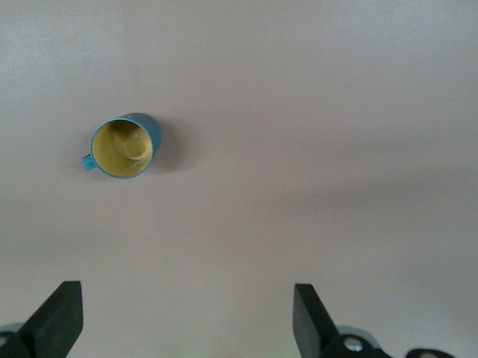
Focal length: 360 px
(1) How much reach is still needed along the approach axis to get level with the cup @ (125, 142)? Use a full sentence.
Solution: Ignoring sideways offset, the cup @ (125, 142) is ahead of the fingertips along the gripper's axis by 15.9 inches.
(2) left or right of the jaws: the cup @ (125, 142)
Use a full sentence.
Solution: To grasp the cup @ (125, 142), the jaws have to slide left.
